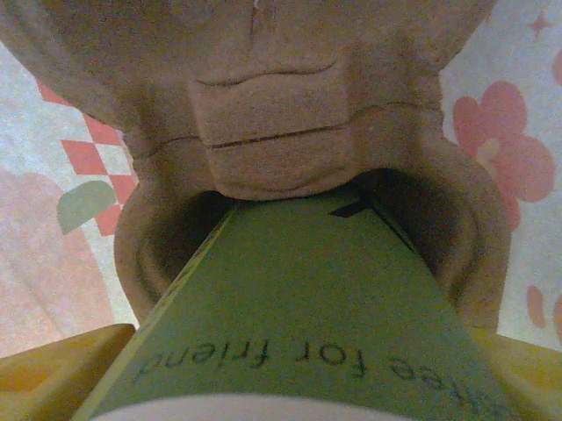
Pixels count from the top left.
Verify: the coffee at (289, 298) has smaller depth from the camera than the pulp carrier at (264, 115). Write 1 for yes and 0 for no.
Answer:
1
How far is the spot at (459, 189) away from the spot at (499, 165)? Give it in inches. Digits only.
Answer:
1.2
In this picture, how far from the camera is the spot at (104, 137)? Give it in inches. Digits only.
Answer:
4.5
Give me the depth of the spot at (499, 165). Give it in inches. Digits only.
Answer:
4.3
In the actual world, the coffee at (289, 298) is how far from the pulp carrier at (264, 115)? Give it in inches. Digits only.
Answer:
1.7
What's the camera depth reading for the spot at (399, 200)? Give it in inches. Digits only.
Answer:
4.3
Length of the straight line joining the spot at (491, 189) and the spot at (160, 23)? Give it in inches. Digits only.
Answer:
3.6
